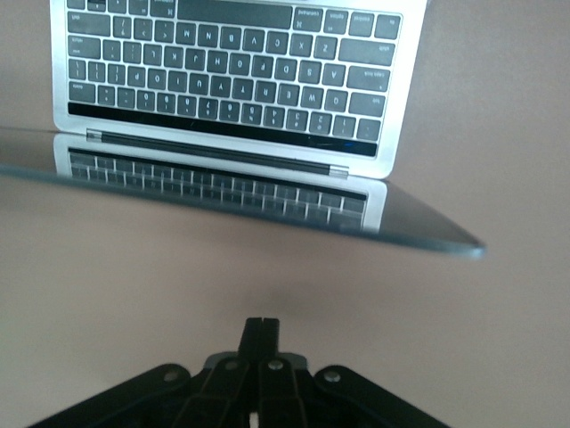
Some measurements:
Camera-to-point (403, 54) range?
About 252 mm.

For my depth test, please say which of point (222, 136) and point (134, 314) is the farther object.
I think point (134, 314).

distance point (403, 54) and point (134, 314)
Roughly 336 mm.

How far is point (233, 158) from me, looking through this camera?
Depth: 290 mm.

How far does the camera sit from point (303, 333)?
I'd estimate 320 mm.

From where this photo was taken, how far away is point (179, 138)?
The depth is 293 mm.

